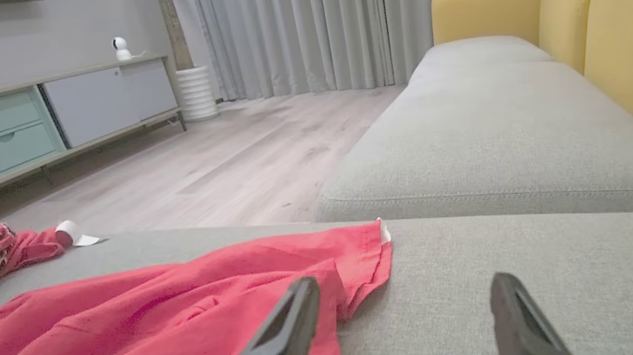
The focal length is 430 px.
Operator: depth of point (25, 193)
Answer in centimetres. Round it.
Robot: Roughly 244 cm.
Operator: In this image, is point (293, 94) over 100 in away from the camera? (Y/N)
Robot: Y
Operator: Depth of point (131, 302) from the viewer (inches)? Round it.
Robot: Approximately 11 in.
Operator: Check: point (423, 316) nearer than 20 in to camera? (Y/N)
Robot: Y
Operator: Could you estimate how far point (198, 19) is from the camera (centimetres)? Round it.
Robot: The depth is 410 cm.
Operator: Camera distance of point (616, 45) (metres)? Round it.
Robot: It's 1.01 m away.
